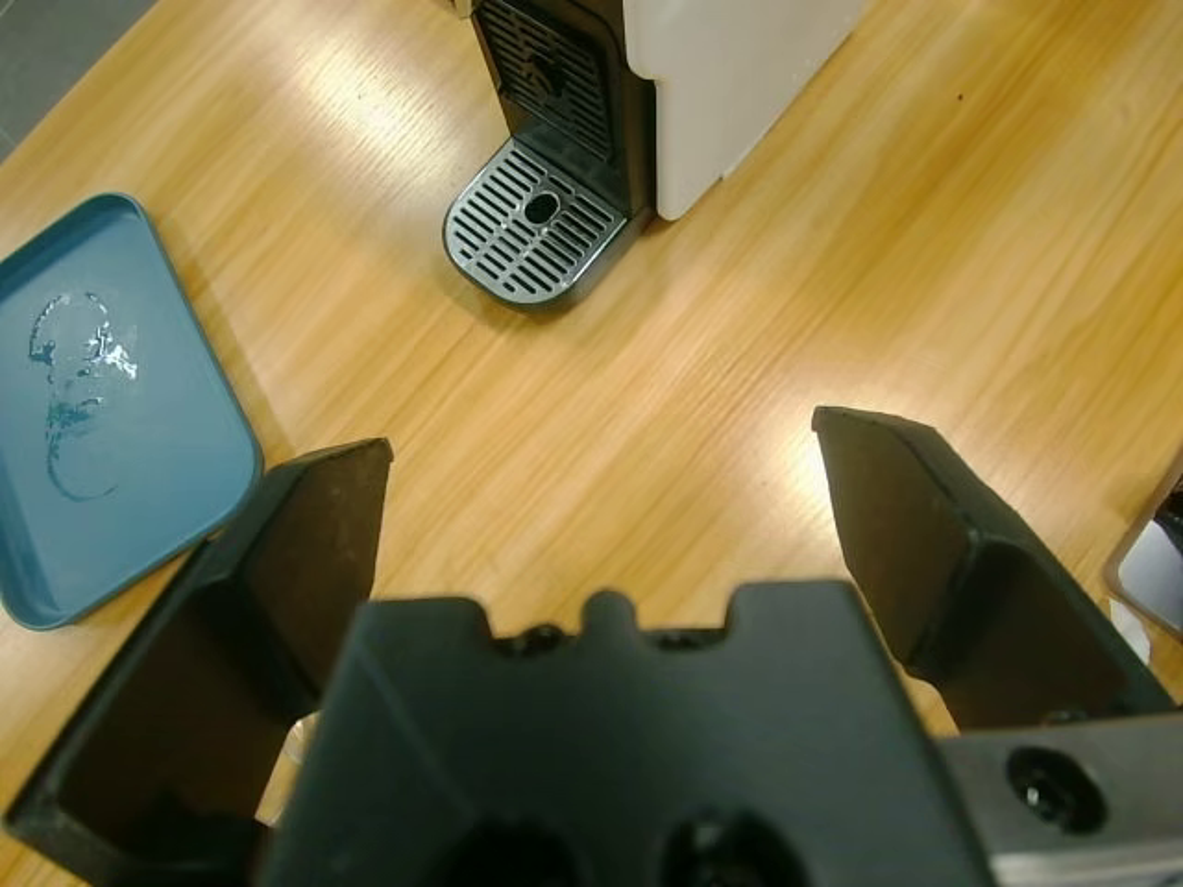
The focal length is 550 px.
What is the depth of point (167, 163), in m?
0.349
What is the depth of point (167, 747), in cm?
6.3
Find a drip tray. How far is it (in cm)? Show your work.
Location: (527, 231)
Endpoints: (488, 291), (568, 176)
Apparent size = √((568 − 488)² + (291 − 176)²) = 140 px
Physical size ≈ 7.5 cm
Depth = focal length × physical size / apparent size = 550 × 7.5 / 140 = 29.5 cm
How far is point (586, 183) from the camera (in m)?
0.284
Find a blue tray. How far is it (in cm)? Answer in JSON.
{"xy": [130, 451], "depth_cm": 31.2}
